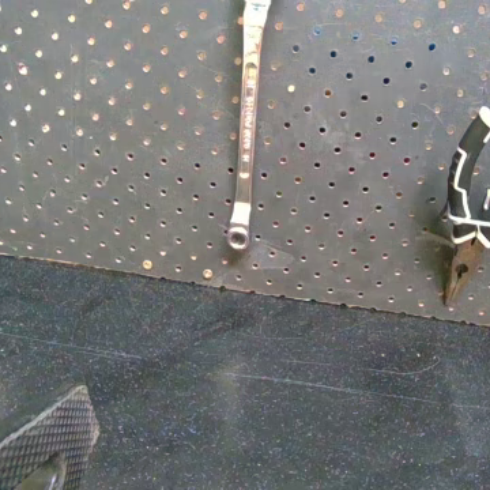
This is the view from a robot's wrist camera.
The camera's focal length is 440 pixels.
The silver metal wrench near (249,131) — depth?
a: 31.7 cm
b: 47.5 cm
a
